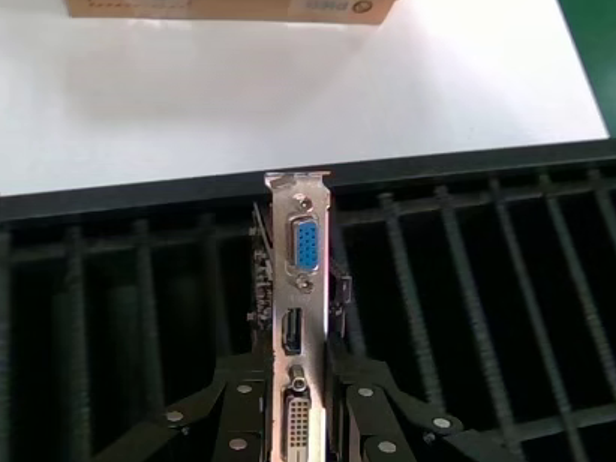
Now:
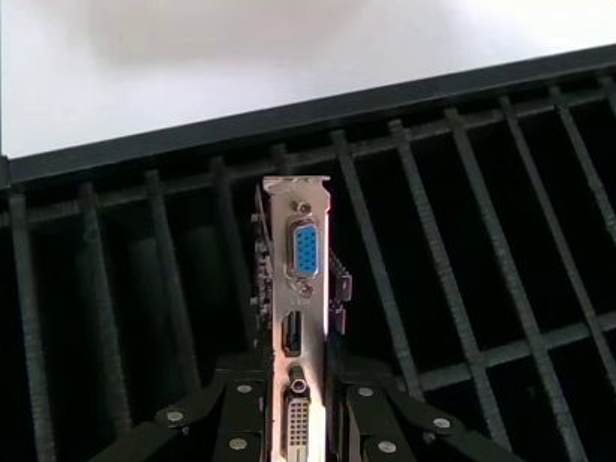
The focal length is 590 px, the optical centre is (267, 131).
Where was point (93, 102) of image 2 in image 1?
[63, 157]
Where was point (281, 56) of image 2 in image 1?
[255, 120]
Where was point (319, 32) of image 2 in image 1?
[295, 98]
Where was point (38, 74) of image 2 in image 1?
[9, 125]
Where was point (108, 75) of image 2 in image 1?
[80, 130]
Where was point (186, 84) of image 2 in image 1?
[158, 144]
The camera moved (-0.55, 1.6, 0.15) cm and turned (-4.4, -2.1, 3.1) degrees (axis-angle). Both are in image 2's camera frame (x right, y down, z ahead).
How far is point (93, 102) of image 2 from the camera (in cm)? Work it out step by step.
In image 1: (63, 157)
Lens distortion: small
Corrected for the turn = (63, 157) rotated by (4.4, 2.1, -3.1) degrees = (88, 122)
Shift in y = 122 - 102 = 20 px
Pixels from centre = 122 - 131 = -9 px
Depth = (focal length * move down - pixels from centre * move ahead) / shift = (590 * 1.6 - (-9) * 0.15) / 20 = (944 - (-1.35)) / 20 = 945.35 / 20 = 47.3 cm
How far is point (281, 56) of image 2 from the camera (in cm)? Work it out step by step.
In image 1: (255, 120)
Lens distortion: small
Corrected for the turn = (255, 120) rotated by (4.4, 2.1, -3.1) degrees = (275, 75)
Shift in y = 75 - 56 = 19 px
Pixels from centre = 75 - 131 = -56 px
Depth = (focal length * move down - pixels from centre * move ahead) / shift = (590 * 1.6 - (-56) * 0.15) / 19 = (944 - (-8.4)) / 19 = 952.4 / 19 = 50.1 cm
